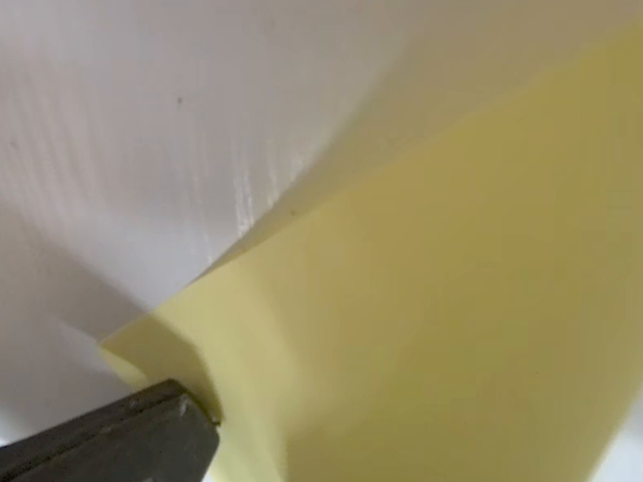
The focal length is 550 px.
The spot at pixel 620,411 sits 9.3 centimetres from the camera.
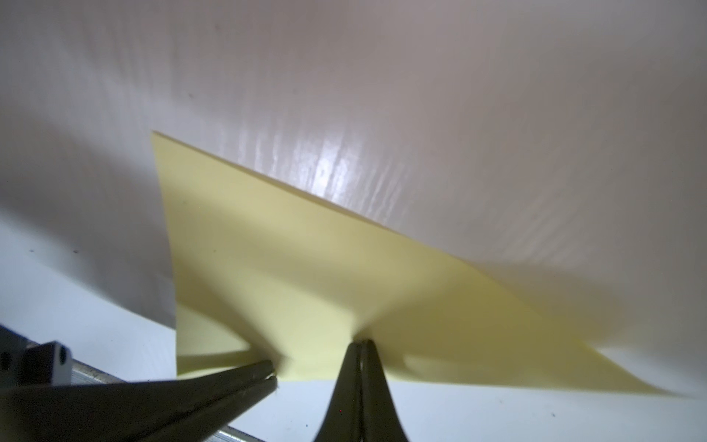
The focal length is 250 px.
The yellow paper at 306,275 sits 8.1 centimetres from the camera.
